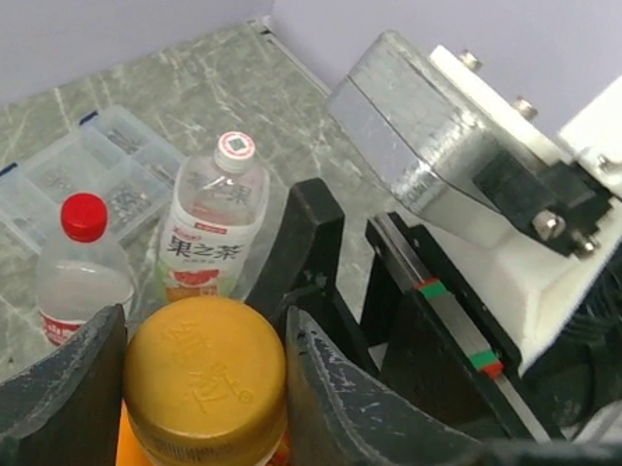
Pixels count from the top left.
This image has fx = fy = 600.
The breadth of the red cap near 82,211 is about 3.0 centimetres.
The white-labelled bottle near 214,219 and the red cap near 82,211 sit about 12.5 centimetres from each other.
